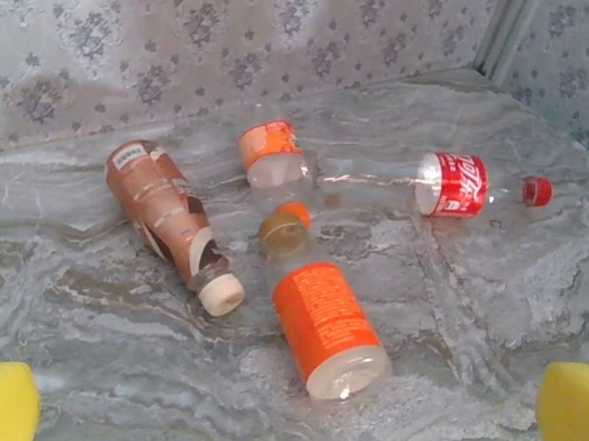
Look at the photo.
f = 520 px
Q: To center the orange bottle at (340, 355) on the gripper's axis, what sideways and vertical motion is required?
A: right 3.5 centimetres and down 15.4 centimetres
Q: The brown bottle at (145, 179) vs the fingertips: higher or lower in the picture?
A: higher
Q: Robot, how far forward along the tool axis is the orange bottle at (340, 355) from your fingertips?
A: 17.9 centimetres
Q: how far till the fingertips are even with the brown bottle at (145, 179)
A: 31.2 centimetres
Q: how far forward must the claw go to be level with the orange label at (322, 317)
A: 20.5 centimetres
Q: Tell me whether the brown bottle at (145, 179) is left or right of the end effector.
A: left
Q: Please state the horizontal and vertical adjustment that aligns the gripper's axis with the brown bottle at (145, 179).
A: left 11.2 centimetres and down 9.3 centimetres
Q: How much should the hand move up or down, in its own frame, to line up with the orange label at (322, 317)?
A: down 14.5 centimetres
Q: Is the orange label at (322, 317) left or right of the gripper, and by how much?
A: right 2.5 centimetres
